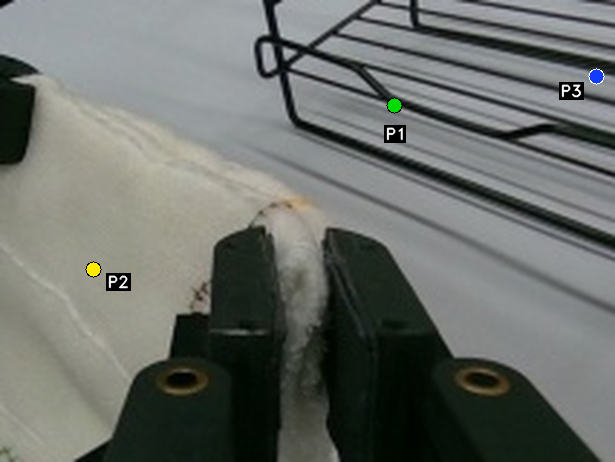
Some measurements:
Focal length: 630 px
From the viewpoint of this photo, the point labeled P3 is 31.1 cm away.
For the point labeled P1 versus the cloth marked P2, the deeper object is the point labeled P1.
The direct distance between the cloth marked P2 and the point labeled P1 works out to 20.9 cm.
